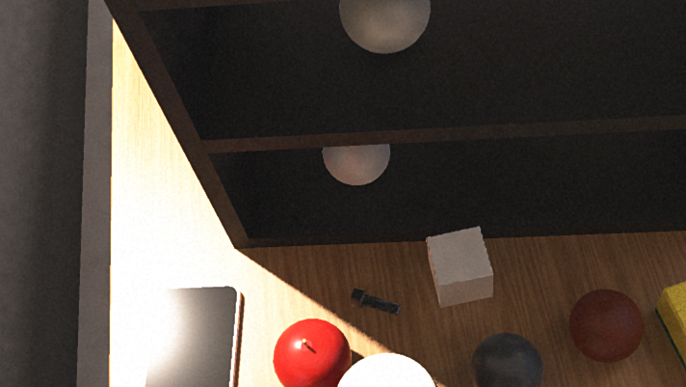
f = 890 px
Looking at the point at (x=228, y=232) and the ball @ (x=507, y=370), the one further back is the point at (x=228, y=232).
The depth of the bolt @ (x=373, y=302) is 750 mm.
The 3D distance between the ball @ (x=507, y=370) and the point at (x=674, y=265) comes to 189 mm.
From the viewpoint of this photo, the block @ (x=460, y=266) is 719 mm away.
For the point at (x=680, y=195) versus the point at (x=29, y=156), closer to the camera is the point at (x=680, y=195).
